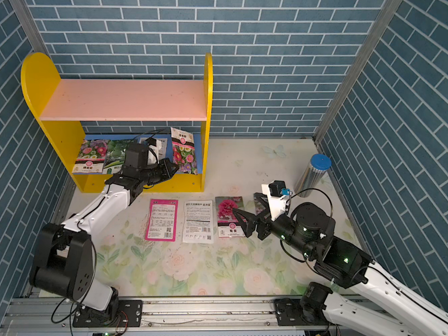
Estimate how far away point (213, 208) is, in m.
0.981
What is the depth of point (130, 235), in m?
0.910
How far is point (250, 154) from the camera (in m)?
1.154
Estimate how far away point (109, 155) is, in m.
0.967
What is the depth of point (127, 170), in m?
0.683
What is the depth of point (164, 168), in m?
0.761
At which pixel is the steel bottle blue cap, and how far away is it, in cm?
(308, 180), 94.7 cm
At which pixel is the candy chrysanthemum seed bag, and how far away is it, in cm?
(91, 159), 96.1 cm
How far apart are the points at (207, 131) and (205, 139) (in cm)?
3.6
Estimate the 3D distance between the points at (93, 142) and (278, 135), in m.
0.898
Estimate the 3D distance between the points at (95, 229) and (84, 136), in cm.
64.1
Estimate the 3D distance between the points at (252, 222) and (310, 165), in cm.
45.1
